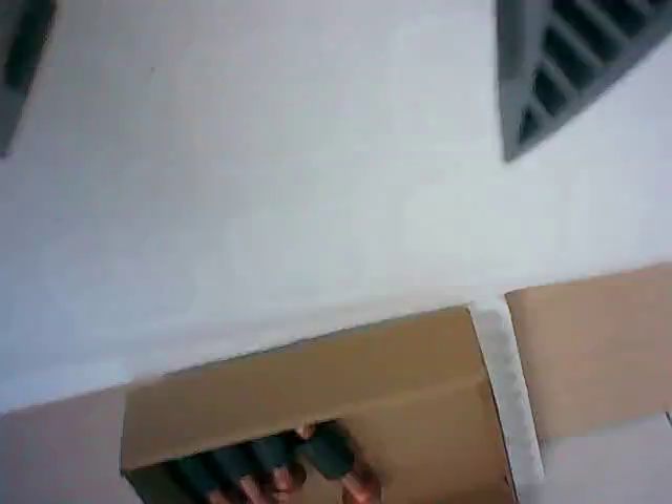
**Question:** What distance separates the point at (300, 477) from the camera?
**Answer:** 24.5 centimetres

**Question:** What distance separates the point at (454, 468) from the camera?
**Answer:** 23.4 centimetres

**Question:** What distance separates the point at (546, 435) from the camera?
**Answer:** 23.6 centimetres

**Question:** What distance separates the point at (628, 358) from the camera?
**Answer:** 23.0 centimetres

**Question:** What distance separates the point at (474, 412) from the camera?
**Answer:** 23.9 centimetres

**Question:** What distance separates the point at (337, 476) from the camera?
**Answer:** 23.5 centimetres

